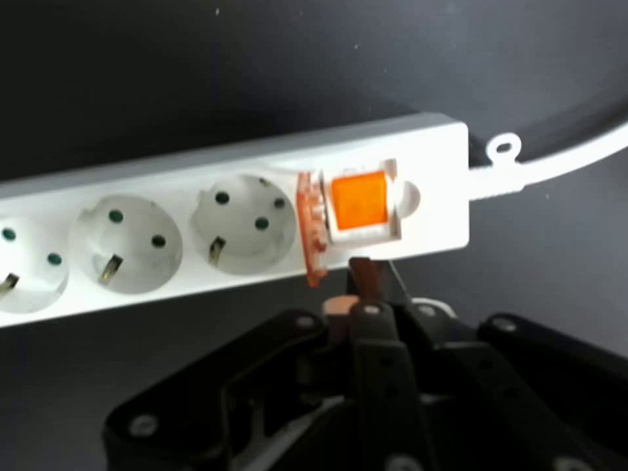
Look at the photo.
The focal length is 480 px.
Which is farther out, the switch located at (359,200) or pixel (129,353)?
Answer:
Pixel (129,353).
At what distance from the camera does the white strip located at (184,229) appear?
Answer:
17.1 cm.
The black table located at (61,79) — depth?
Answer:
17.9 cm.
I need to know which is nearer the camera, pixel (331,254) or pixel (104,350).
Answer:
Pixel (331,254).
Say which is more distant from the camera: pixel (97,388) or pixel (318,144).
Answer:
Pixel (97,388).
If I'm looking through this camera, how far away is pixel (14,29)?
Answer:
17.1 cm.
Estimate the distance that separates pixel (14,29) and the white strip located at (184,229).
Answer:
9.7 cm.
